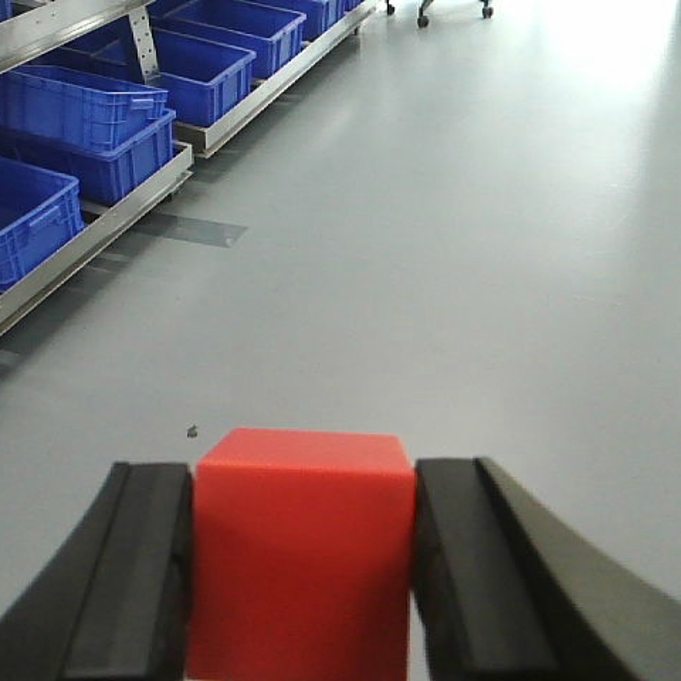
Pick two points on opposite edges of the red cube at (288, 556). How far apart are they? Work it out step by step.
Real size ≈ 3.3 cm
Edges: (196, 553), (409, 562)
Apparent size = √((409 − 196)² + (562 − 553)²) = 213 px
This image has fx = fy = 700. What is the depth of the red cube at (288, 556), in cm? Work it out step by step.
Distance from the camera = focal length × real size / apparent size = 700 × 3.3 / 213 = 10.8 cm
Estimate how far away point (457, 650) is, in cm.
8.2
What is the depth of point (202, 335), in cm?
183.2
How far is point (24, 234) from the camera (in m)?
1.665
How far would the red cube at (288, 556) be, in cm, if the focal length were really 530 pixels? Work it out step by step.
Distance from the camera = focal length × real size / apparent size = 530 × 3.3 / 213 = 8.2 cm
